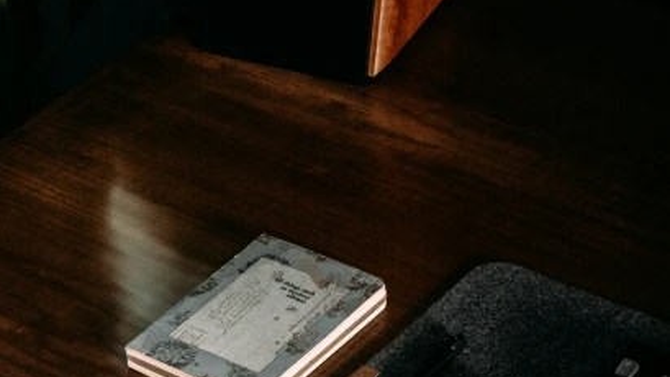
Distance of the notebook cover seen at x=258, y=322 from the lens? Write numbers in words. six feet
